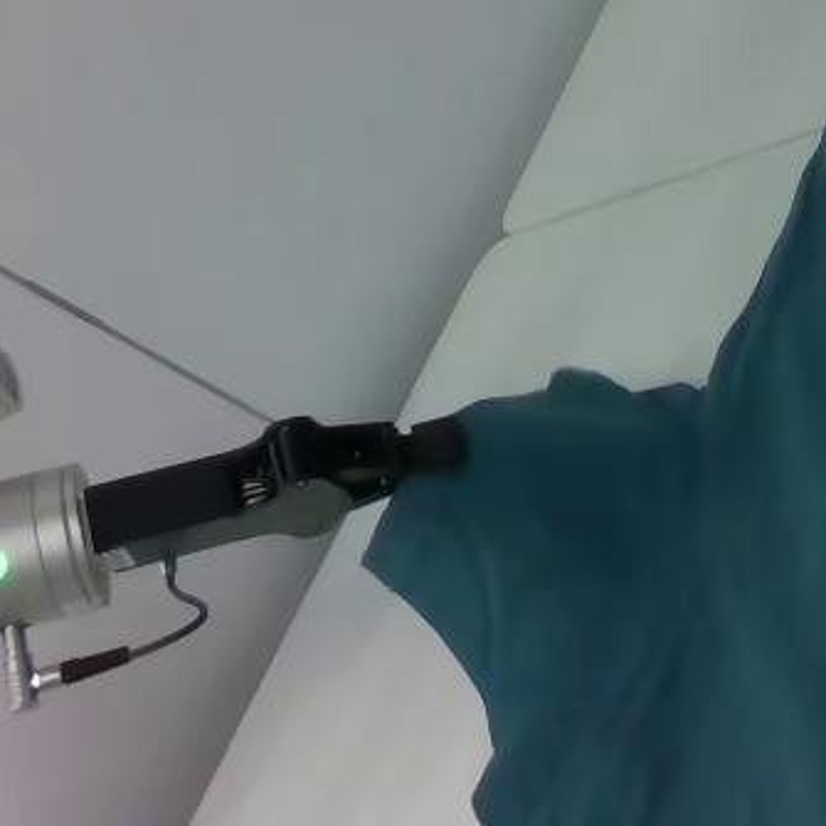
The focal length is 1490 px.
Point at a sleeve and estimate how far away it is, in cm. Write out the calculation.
Pixel: (516, 548)
Opposite edges: (470, 461), (635, 597)
Apparent size = √((635 − 470)² + (597 − 461)²) = 214 px
Actual size ≈ 8.3 cm
Depth = focal length × actual size / apparent size = 1490 × 8.3 / 214 = 57.8 cm
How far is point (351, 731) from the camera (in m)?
0.741
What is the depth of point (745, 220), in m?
0.677
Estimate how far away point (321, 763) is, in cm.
74.9
